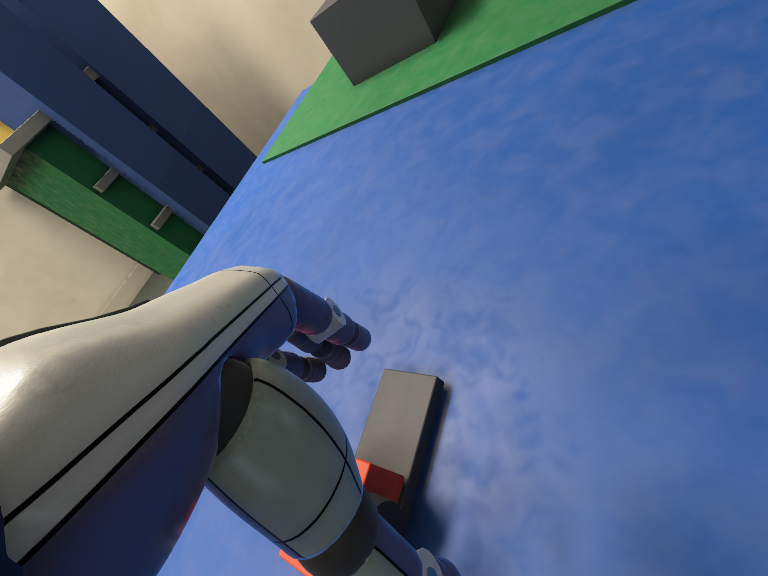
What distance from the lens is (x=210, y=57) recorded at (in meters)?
2.340

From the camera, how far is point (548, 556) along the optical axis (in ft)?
0.841

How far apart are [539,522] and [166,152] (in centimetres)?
215.9

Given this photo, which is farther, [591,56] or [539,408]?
[591,56]

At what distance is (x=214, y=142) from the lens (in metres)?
2.075

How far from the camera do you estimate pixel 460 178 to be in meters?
0.551

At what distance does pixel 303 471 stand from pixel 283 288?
6.1 cm

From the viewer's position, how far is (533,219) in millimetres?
428

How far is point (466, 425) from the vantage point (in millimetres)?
340

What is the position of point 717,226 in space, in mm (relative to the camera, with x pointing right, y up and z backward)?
(286, 53, -311)

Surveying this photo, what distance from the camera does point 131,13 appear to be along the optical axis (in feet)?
7.380

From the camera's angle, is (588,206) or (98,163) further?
(98,163)

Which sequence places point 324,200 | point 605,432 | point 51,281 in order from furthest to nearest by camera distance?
point 51,281, point 324,200, point 605,432

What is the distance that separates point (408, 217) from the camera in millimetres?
572

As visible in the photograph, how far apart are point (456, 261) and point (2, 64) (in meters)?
1.999

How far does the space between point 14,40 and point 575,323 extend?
7.219ft

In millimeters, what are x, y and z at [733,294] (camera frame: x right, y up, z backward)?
(268, -5, -279)

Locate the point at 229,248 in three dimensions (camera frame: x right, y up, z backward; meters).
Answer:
(-0.402, 0.103, -0.943)

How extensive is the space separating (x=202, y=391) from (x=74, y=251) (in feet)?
16.506

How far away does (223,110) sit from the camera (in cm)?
271.8

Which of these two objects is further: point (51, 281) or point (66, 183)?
point (51, 281)

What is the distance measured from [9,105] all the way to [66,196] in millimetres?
440

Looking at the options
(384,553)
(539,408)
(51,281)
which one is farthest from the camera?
(51,281)
